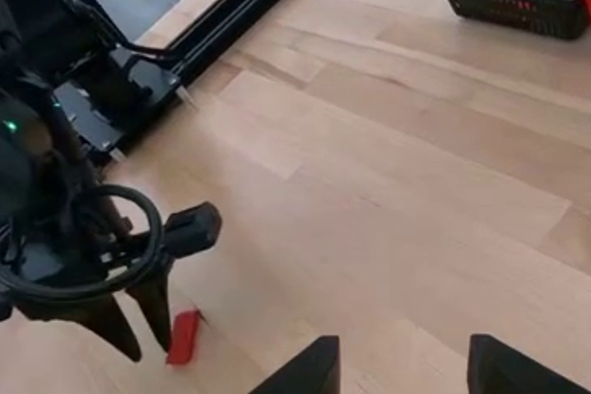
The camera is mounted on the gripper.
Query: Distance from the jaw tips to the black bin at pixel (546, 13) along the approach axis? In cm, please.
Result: 40.7 cm ahead.
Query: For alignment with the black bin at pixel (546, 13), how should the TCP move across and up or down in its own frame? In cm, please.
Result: The gripper should go 14.9 cm to the right and 10.2 cm up.
